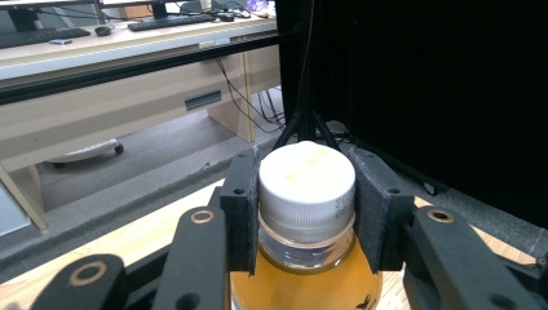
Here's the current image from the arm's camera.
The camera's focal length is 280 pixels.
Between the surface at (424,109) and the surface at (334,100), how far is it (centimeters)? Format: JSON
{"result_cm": 52.9}

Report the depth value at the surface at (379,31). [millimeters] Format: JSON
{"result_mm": 1274}

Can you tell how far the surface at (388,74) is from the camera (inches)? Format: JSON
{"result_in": 51.9}

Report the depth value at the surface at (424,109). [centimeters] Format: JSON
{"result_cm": 123.2}

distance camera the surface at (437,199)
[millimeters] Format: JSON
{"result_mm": 1316}

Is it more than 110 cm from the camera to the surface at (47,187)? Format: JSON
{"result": true}

